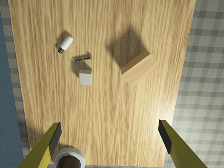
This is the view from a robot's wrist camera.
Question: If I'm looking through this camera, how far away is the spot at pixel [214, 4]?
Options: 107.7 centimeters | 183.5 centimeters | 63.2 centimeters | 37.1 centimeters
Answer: 37.1 centimeters

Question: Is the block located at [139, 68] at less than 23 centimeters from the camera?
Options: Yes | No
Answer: No

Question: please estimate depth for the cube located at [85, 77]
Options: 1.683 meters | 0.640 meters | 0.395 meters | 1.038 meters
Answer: 0.395 meters

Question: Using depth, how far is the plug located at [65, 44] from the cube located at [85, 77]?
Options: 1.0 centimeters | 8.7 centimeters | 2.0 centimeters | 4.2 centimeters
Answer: 8.7 centimeters

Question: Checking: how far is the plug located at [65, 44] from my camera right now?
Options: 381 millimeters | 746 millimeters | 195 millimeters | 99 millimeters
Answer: 381 millimeters

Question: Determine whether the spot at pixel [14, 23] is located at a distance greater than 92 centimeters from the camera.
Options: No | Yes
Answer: No

